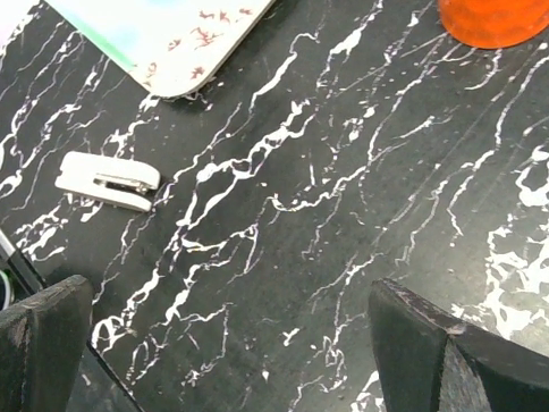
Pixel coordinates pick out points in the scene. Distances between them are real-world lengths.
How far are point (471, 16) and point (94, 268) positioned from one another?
373 mm

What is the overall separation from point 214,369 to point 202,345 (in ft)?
0.07

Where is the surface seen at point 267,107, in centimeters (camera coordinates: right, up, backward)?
(-0.7, 8.5, -43.1)

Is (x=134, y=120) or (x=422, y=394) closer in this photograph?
(x=422, y=394)

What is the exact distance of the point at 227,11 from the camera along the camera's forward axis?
471mm

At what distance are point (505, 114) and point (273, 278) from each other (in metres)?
0.21

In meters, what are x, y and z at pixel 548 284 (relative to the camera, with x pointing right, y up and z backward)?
(0.175, -0.050, -0.319)

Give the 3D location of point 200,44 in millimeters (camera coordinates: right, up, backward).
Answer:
(-71, 153, -472)

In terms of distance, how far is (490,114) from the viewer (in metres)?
0.36

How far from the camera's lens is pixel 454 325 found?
10.2 centimetres

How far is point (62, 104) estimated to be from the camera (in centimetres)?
52.5

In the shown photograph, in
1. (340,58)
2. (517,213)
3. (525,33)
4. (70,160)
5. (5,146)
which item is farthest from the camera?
(5,146)

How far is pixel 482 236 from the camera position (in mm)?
341

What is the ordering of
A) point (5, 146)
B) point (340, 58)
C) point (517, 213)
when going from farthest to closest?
point (5, 146) → point (340, 58) → point (517, 213)

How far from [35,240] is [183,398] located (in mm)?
232

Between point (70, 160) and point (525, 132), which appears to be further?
point (70, 160)

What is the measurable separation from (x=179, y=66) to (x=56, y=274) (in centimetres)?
23.4

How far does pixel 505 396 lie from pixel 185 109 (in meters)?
0.43

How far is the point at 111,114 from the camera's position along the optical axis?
49.6 centimetres

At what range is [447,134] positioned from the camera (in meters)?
0.37

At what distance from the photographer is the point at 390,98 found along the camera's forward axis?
39.3cm

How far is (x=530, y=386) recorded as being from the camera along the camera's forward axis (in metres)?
0.07
